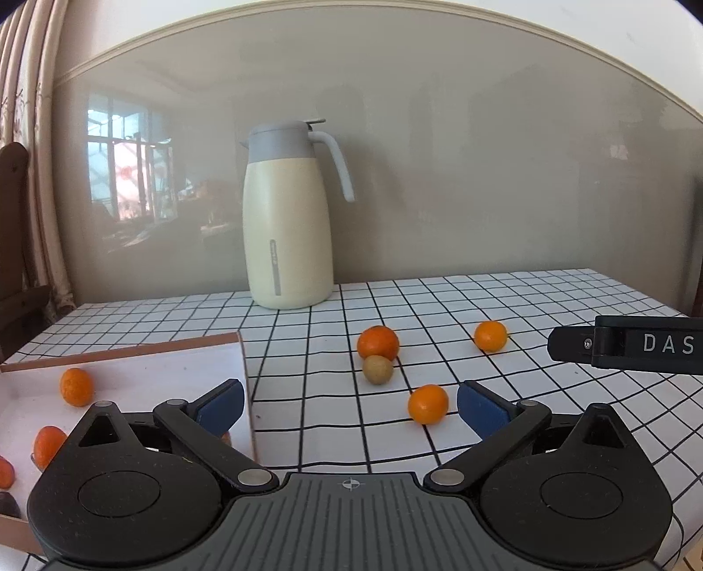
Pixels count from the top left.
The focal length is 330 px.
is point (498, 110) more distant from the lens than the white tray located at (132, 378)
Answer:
Yep.
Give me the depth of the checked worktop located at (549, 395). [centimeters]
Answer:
25 cm.
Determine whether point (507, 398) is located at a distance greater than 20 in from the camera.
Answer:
Nope.
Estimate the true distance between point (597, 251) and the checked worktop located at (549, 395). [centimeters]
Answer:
59 cm.
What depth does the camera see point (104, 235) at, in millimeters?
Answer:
536 mm.
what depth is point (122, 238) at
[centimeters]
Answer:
54 cm.
